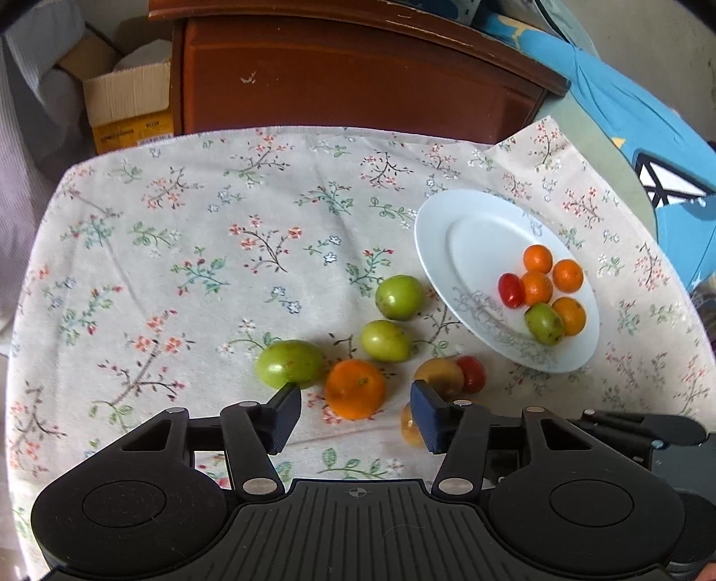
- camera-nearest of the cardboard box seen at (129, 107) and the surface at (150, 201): The surface at (150, 201).
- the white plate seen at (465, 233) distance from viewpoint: 29.2 centimeters.
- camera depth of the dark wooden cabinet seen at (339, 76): 27.3 centimeters.
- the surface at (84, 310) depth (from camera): 16.5 centimeters.
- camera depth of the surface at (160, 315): 18.2 centimeters.
